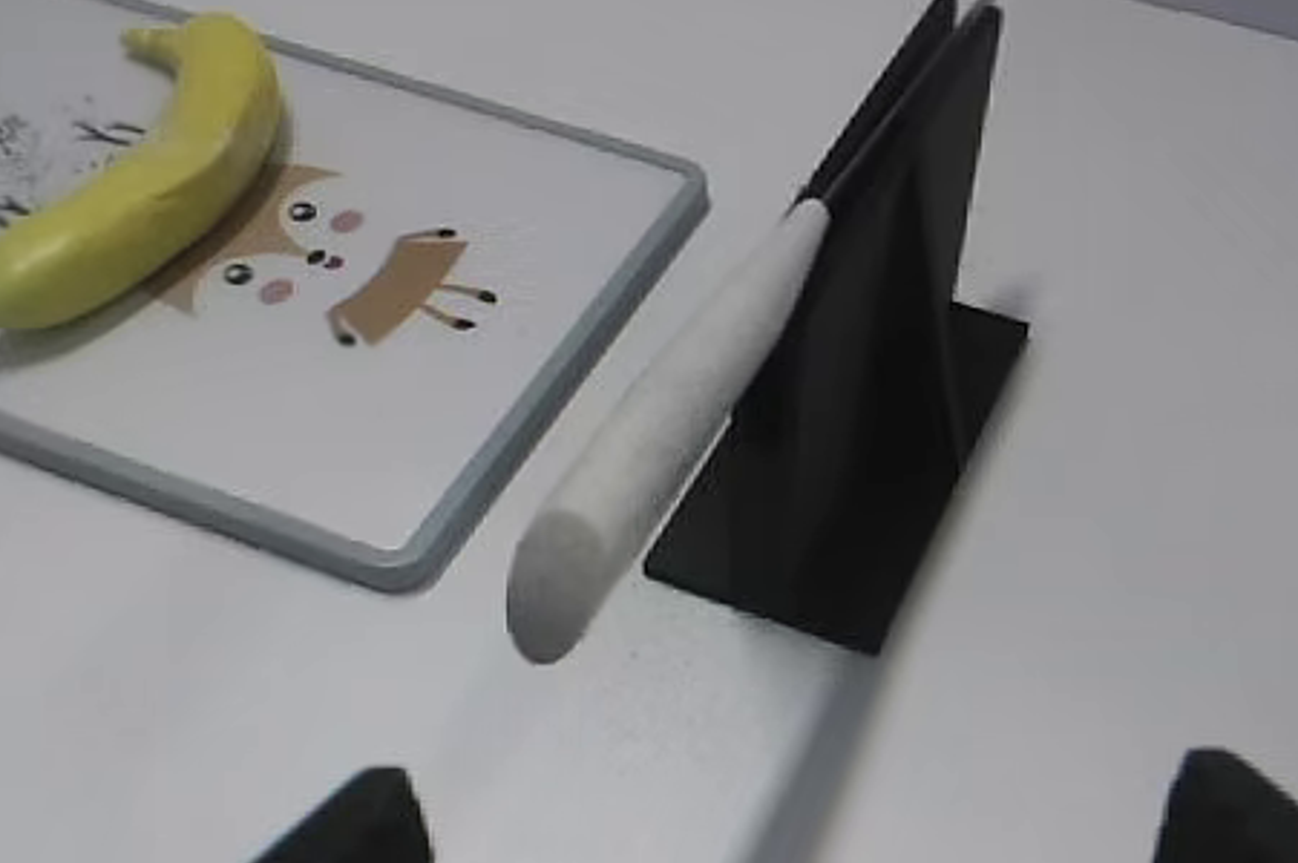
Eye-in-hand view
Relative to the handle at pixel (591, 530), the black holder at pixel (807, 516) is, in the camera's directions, 3.9 centimetres right, 0.9 centimetres up and 14.1 centimetres forward.
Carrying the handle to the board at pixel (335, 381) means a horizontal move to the left in the frame.
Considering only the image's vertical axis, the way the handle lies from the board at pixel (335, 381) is down.
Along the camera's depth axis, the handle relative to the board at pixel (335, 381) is closer.
